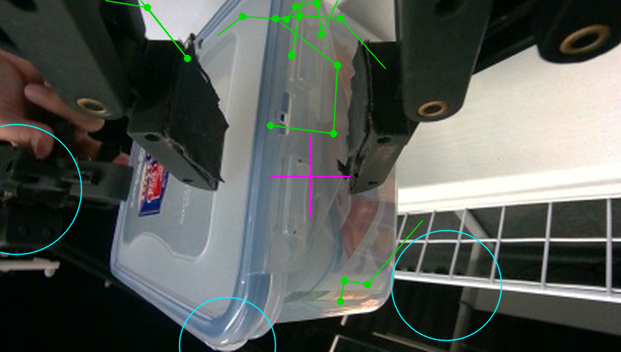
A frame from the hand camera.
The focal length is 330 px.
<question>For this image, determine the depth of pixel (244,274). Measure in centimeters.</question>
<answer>around 9 cm</answer>
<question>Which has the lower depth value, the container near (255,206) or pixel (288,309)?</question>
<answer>the container near (255,206)</answer>
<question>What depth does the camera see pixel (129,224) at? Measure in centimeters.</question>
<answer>around 24 cm</answer>
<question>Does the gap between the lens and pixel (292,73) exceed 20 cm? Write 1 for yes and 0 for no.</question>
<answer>0</answer>
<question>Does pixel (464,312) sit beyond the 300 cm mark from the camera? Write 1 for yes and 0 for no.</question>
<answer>0</answer>
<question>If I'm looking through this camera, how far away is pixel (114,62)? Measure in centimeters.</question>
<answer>around 6 cm</answer>
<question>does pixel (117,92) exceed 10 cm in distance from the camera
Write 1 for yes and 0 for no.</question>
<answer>0</answer>
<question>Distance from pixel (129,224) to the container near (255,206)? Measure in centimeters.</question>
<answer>around 19 cm</answer>
